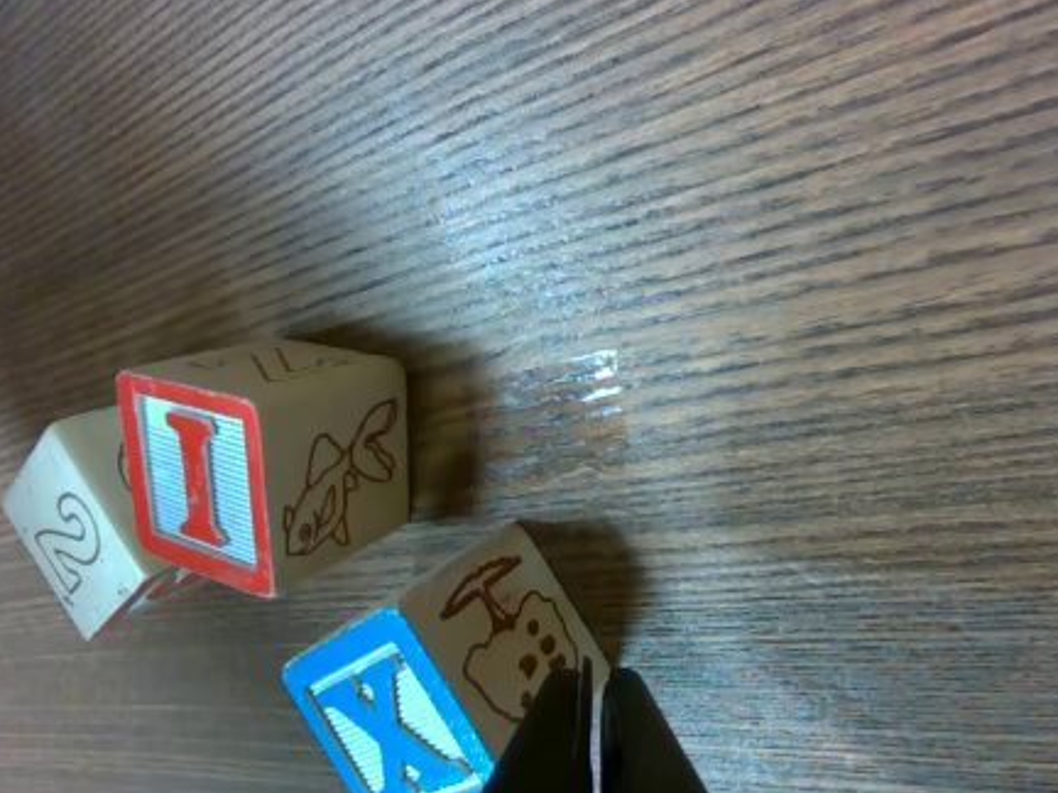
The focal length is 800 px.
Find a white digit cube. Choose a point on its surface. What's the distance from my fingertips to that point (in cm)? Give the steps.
Where the fingertips would meet: at (593, 705), depth: about 9.5 cm
White digit cube: at (67, 500), depth: about 13.0 cm
Forward = object depth - fingertip depth = 13.0 - 9.5 = 3.5 cm
Right of the fingertips: about -8.7 cm
Down from the fingertips: about -2.0 cm
Straight-line distance = sqrt(forward^2 + right^2 + down^2) = sqrt(3.5^2 + (-8.7)^2 + (-2.0)^2) = 9.6 cm
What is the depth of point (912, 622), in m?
0.103
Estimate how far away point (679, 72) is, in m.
0.100
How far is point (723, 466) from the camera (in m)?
0.110
